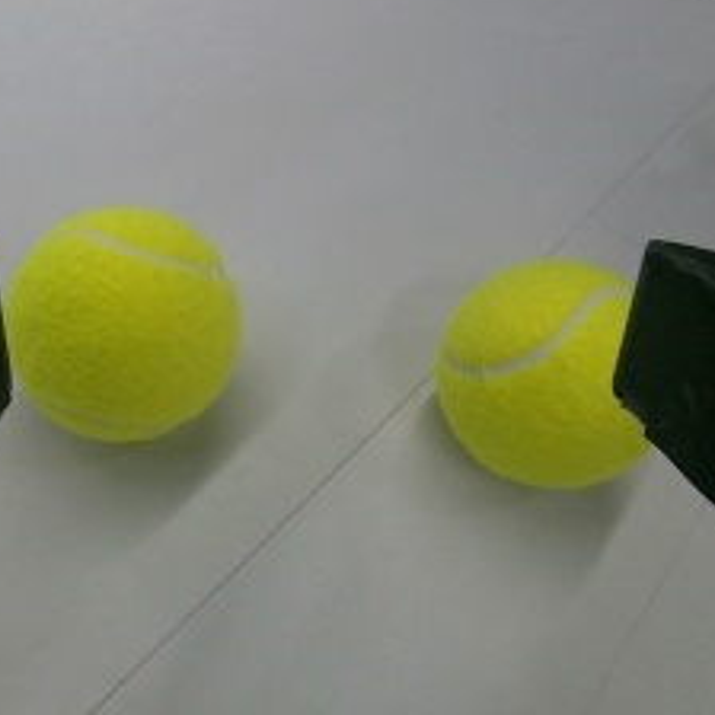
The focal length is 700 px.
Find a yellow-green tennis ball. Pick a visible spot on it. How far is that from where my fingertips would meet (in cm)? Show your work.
Where the fingertips would meet: pixel (298, 302), depth ≈ 10.8 cm
Yellow-green tennis ball: pixel (537, 419), depth ≈ 17.8 cm
Ahead = object depth - fingertip depth = 17.8 - 10.8 = 7.0 cm
Right of the fingertips ≈ 6.5 cm
Down from the fingertips ≈ 2.7 cm
Total distance = √(ahead² + right² + down²) = √(7.0² + 6.5² + 2.7²) = 9.9 cm
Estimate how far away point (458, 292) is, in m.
0.263
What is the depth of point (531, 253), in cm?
27.9
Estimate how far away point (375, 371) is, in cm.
23.8
